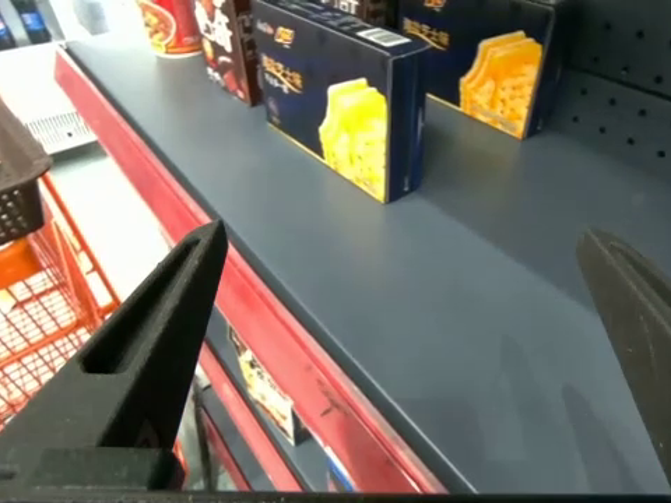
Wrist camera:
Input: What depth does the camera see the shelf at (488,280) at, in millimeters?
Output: ~251 mm
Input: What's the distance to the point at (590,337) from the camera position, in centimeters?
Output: ~21.9 cm
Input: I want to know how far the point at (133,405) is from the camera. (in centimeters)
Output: ~7.7 cm
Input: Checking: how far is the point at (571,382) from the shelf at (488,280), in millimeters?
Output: ~69 mm
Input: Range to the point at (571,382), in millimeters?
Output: ~203 mm
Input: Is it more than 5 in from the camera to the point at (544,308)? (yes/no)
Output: Yes
